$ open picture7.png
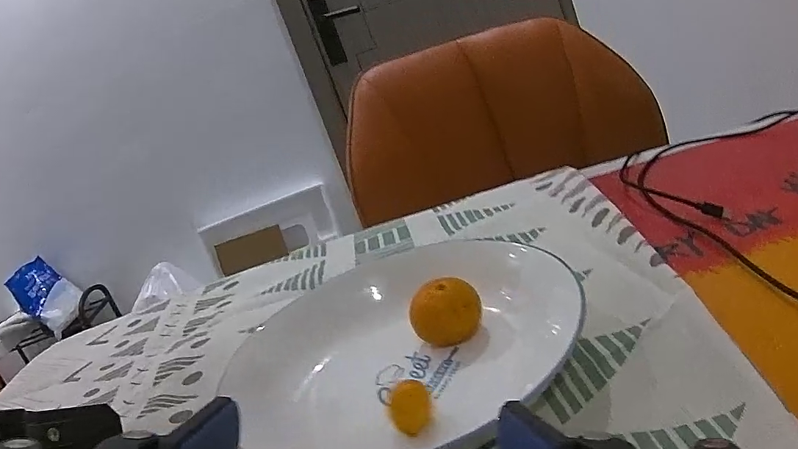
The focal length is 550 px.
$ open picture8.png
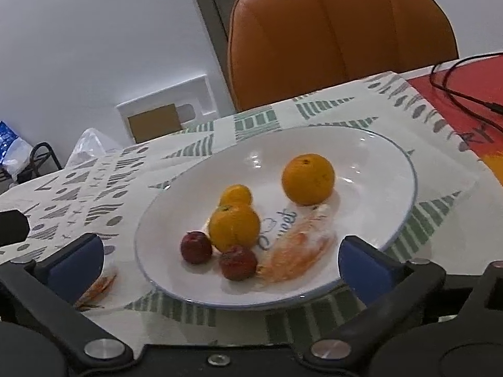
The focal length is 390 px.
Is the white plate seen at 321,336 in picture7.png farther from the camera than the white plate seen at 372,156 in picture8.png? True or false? True.
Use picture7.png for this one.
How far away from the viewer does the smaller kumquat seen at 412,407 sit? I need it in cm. 25.8 cm.
